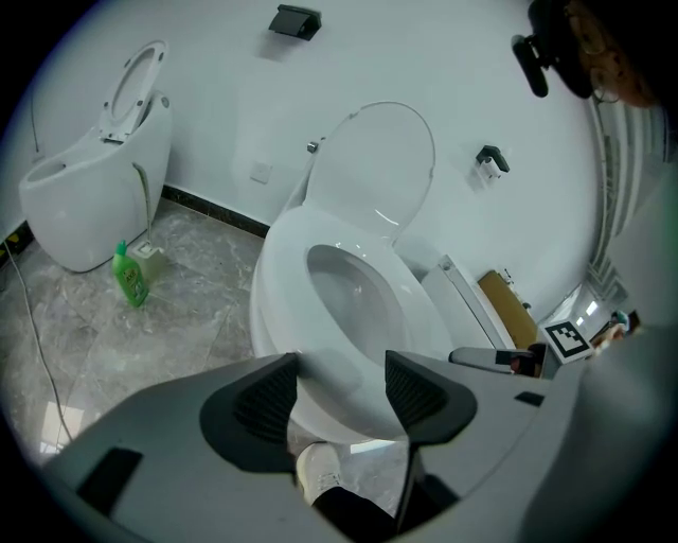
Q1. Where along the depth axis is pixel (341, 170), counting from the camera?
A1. about 39.5 cm

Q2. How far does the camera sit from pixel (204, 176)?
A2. about 62.4 cm

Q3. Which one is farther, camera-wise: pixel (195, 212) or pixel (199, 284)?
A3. pixel (195, 212)

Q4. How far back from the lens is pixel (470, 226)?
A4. about 84.7 cm

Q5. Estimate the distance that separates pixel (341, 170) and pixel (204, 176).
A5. about 79.3 cm

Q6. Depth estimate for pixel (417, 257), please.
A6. about 100.6 cm

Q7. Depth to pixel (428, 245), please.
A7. about 94.5 cm

